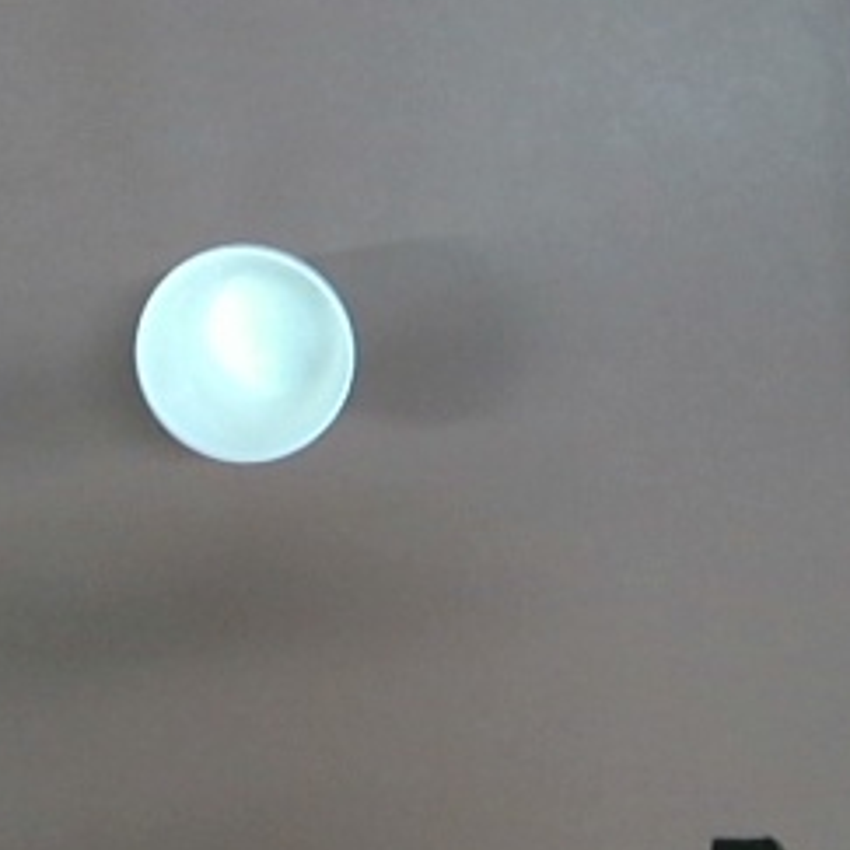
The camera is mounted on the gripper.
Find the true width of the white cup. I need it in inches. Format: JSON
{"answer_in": 3.0}
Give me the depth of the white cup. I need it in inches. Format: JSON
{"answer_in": 19.3}
